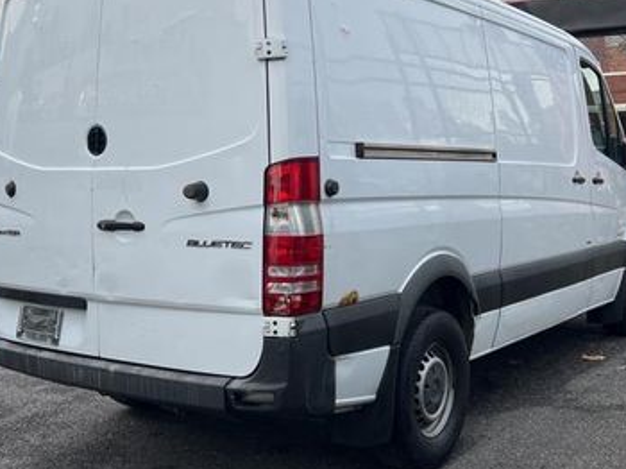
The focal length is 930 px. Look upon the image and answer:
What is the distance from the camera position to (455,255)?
473cm

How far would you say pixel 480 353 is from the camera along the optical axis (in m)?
5.16

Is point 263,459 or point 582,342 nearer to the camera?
point 263,459

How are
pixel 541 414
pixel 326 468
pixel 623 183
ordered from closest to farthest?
pixel 326 468 < pixel 541 414 < pixel 623 183

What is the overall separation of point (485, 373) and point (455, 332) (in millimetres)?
1971

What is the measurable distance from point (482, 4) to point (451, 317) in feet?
5.96

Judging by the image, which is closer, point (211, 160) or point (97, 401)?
point (211, 160)

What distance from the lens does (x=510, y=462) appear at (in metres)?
4.73

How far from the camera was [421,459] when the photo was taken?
4.47 m

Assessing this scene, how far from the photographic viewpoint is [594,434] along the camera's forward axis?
5.19 meters

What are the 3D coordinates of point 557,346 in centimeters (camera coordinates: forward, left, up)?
(738, -191, -87)

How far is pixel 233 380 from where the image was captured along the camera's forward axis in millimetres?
3793

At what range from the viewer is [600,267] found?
22.3ft

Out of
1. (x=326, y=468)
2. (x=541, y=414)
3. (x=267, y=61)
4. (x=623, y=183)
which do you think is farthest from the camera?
(x=623, y=183)

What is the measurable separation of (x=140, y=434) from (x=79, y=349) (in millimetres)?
1080

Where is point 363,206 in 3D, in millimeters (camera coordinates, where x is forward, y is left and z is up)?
(3984, -218, 119)

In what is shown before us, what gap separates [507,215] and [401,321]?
4.53ft

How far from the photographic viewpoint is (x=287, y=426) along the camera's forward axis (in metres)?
5.24

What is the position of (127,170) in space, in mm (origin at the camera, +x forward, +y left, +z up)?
(4053, 807, 278)

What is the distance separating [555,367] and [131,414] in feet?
9.92

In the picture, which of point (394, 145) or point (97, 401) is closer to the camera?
point (394, 145)

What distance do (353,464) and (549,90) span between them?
9.15ft

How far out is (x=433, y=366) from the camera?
4596mm
